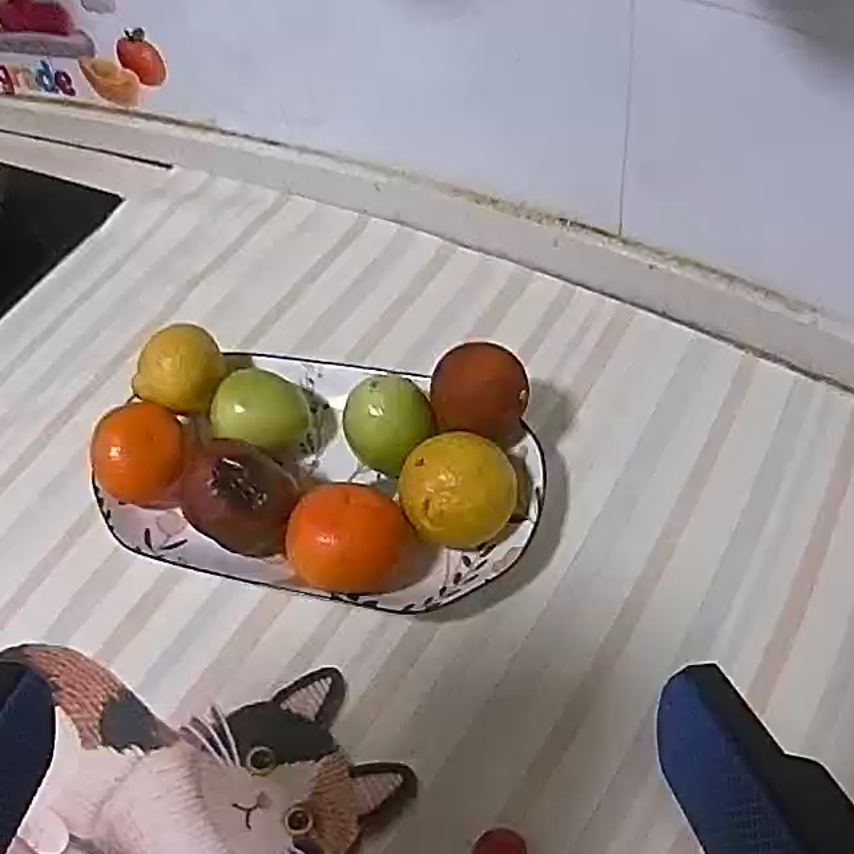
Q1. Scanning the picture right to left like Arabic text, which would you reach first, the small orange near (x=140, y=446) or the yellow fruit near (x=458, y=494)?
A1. The yellow fruit.

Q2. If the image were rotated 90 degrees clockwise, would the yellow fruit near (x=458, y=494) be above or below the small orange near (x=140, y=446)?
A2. Below.

